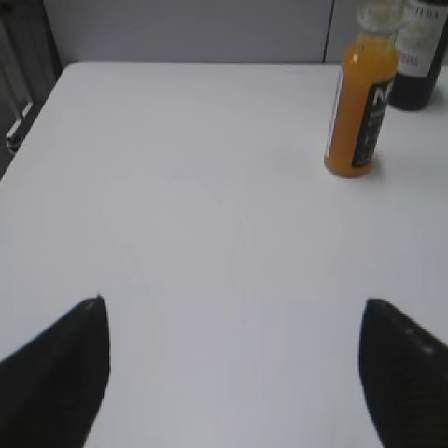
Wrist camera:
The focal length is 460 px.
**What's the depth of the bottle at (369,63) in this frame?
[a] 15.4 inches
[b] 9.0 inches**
[a]

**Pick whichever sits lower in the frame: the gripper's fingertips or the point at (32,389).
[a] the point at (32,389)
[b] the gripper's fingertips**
[a]

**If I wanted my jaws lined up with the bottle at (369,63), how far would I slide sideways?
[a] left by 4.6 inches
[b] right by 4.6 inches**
[b]

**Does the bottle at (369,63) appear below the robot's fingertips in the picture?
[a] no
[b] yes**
[a]

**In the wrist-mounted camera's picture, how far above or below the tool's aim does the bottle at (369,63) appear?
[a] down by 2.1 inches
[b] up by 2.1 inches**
[b]

